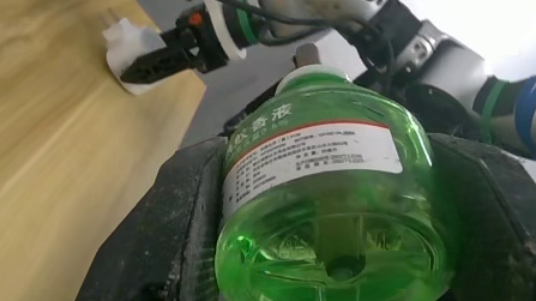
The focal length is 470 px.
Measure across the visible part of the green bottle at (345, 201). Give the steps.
Actual span ~ 3.5 cm
Opposite edges: (222, 190), (442, 210)
Apparent span = sqrt((442 - 222)**2 + (210 - 190)**2) = 221 px
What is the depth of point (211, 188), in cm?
7.9
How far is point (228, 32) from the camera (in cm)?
40.6
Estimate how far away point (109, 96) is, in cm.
44.0
